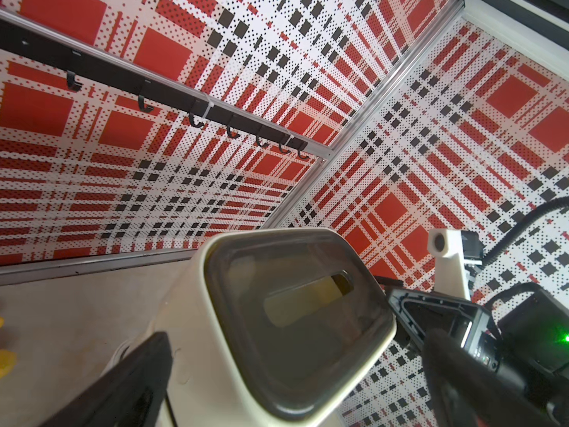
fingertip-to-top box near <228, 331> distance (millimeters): 55
